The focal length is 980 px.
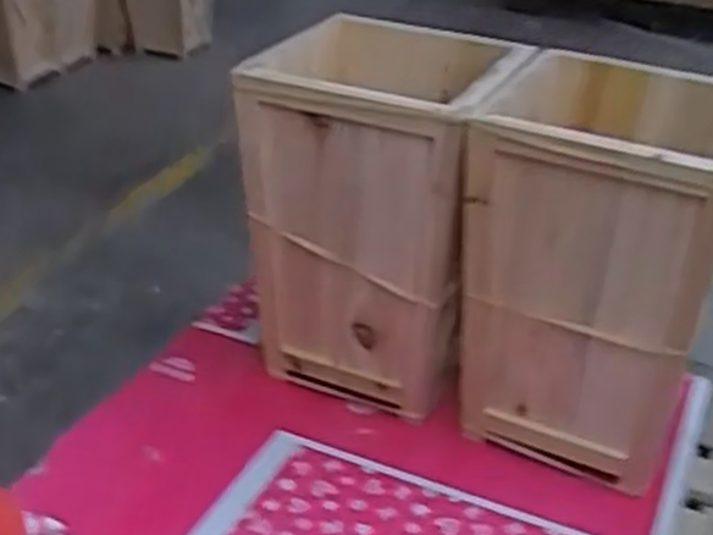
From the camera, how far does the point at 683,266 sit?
2.918 ft

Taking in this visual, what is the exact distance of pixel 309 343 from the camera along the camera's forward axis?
112.1cm

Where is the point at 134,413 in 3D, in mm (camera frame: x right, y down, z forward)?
(-250, 164, 1102)

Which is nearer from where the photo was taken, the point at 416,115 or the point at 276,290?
the point at 416,115

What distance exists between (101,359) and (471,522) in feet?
3.99

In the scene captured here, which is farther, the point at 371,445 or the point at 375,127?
the point at 371,445

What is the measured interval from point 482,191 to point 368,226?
136 millimetres

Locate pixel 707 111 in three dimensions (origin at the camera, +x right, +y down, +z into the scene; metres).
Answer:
(0.369, -0.164, 1.025)

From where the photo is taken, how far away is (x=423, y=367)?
1148 mm

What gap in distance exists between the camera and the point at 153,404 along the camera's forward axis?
112.9 cm

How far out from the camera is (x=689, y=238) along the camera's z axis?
2.860ft

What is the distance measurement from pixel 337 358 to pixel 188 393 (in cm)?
18.7

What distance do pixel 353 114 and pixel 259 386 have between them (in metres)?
0.39

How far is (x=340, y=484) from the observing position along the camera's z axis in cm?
101.7

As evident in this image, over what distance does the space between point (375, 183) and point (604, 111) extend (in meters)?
0.30

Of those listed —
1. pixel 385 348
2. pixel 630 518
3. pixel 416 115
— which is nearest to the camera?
pixel 416 115

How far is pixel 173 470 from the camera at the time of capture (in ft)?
3.45

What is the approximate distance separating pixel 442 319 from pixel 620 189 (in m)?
0.28

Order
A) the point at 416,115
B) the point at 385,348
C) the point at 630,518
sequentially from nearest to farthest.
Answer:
1. the point at 416,115
2. the point at 630,518
3. the point at 385,348

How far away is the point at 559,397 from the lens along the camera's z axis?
1008 mm

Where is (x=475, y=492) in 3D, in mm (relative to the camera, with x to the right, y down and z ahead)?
(124, 234, 1014)

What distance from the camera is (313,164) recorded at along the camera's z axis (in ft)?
3.23

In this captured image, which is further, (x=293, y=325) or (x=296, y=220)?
(x=293, y=325)
